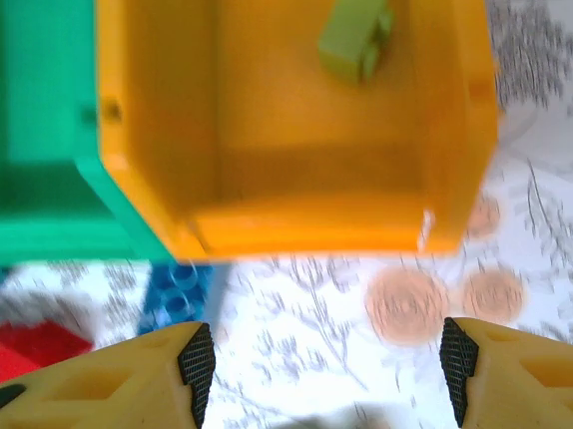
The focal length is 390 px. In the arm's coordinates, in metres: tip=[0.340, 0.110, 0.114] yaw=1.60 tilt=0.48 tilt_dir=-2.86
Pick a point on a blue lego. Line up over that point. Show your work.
Blue lego: at (181, 289)
Where the gripper would land: (351, 266)
Offset right in the image ≈ -0.078 m
Offset up in the image ≈ -0.009 m
Image right, in the arm's axes = (cos(yaw), sin(yaw)) = (cos(1.60), sin(1.60)) = (-0.029, 1.000)
Image up, in the arm's axes = (-sin(yaw), cos(yaw)) = (-1.000, -0.029)
Move = offset right × image right + offset up × image up = -0.078 × (-0.029, 1.000) + (-0.009) × (-1.000, -0.029) = (0.011, -0.078) m
New position = tip + move = (0.340, 0.110) + (0.011, -0.078) = (0.351, 0.032) m
Length of the move = √(0.011² + (-0.078)²) = 0.079 m
Lined up to begin with (within 0.02 m)? 0.079 ≥ 0.02, so no
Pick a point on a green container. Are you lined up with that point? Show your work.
Green container: at (63, 209)
Where the gripper would land: (351, 266)
Offset right in the image ≈ -0.123 m
Offset up in the image ≈ 0.031 m
Image right, in the arm's axes = (cos(yaw), sin(yaw)) = (cos(1.60), sin(1.60)) = (-0.029, 1.000)
Image up, in the arm's axes = (-sin(yaw), cos(yaw)) = (-1.000, -0.029)
Move = offset right × image right + offset up × image up = -0.123 × (-0.029, 1.000) + 0.031 × (-1.000, -0.029) = (-0.027, -0.124) m
New position = tip + move = (0.340, 0.110) + (-0.027, -0.124) = (0.313, -0.014) m
Length of the move = √((-0.027)² + (-0.124)²) = 0.127 m
Lined up (within 0.02 m)? 0.127 ≥ 0.02, so no
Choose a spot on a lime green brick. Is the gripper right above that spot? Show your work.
Lime green brick: at (355, 34)
Where the gripper would land: (351, 266)
Offset right in the image ≈ 0.006 m
Offset up in the image ≈ 0.100 m
Image right, in the arm's axes = (cos(yaw), sin(yaw)) = (cos(1.60), sin(1.60)) = (-0.029, 1.000)
Image up, in the arm's axes = (-sin(yaw), cos(yaw)) = (-1.000, -0.029)
Move = offset right × image right + offset up × image up = 0.006 × (-0.029, 1.000) + 0.100 × (-1.000, -0.029) = (-0.100, 0.003) m
New position = tip + move = (0.340, 0.110) + (-0.100, 0.003) = (0.240, 0.113) m
Length of the move = √((-0.100)² + 0.003²) = 0.100 m
Lined up (within 0.02 m)? 0.100 ≥ 0.02, so no
